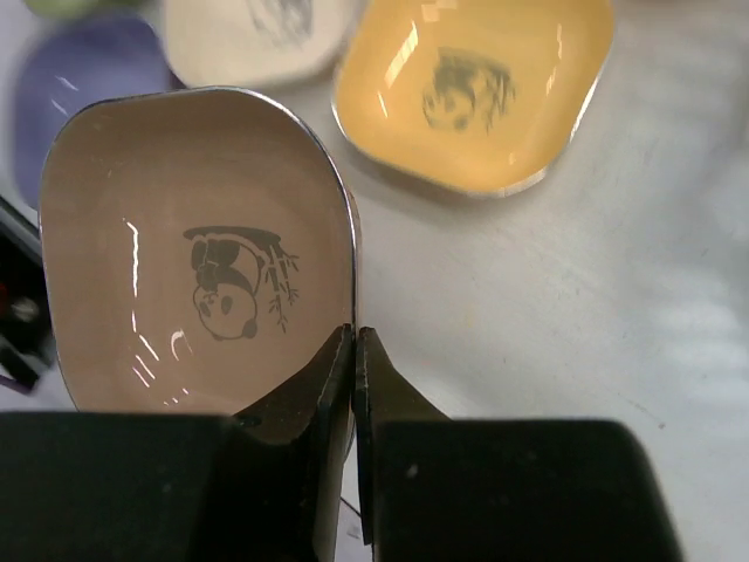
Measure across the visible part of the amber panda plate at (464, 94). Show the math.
Physical size ≈ 14.6 cm
Opposite edges: (335, 97), (589, 97)
Apparent size = 589 - 335 = 254 px
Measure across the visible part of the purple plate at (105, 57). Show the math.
Physical size ≈ 14.4 cm
Opposite edges: (13, 147), (150, 27)
Apparent size = √((150 - 13)² + (147 - 27)²) = 182 px
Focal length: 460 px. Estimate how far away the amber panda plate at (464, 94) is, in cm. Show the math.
Depth = focal length × physical size / apparent size = 460 × 14.6 / 254 = 26.4 cm
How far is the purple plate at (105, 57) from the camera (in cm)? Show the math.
Depth = focal length × physical size / apparent size = 460 × 14.4 / 182 = 36.4 cm
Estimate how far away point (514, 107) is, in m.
0.28
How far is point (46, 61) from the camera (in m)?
0.36
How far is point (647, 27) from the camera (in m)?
0.27
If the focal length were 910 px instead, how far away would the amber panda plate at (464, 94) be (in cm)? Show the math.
Depth = focal length × physical size / apparent size = 910 × 14.6 / 254 = 52.3 cm
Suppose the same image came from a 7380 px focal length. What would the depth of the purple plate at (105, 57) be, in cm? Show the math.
Depth = focal length × physical size / apparent size = 7380 × 14.4 / 182 = 583.9 cm
